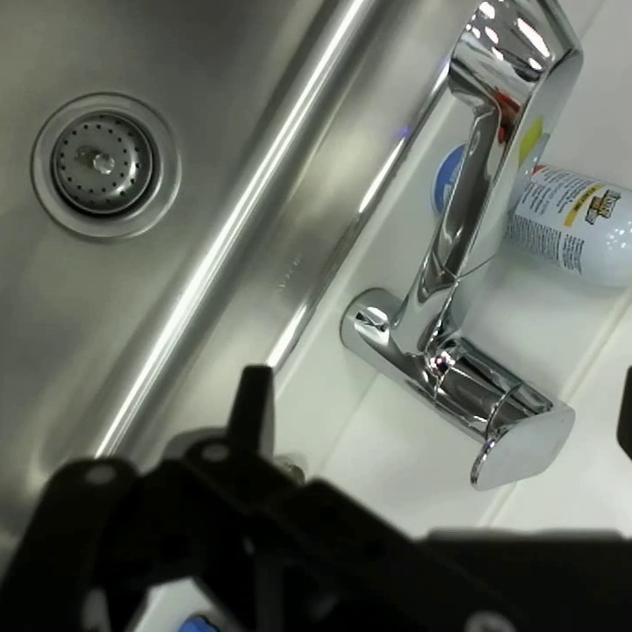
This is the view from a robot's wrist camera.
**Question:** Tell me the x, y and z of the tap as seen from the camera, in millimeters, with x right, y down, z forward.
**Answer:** 90, -124, 301

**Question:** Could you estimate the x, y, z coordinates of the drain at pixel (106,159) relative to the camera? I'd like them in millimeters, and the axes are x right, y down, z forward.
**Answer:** -177, -130, 522

